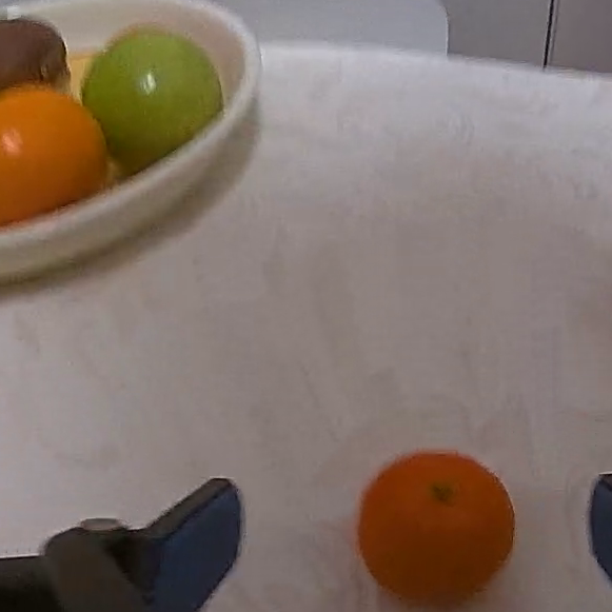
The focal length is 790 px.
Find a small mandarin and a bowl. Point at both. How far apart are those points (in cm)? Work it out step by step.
Small mandarin: at (435, 525), depth ≈ 16.8 cm
Bowl: at (219, 133), depth ≈ 26.5 cm
Gap across the image ≈ 13.2 cm
Depth gap = 26.5 - 16.8 = 9.7 cm
Distance = √(gap across the image² + depth gap²) = √(13.2² + 9.7²) = 16.4 cm
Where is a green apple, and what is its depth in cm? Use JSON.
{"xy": [153, 101], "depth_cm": 26.0}
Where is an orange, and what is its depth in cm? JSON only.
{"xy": [21, 159], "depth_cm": 22.3}
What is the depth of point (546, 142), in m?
0.324
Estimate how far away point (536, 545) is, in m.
0.196
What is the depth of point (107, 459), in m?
0.210
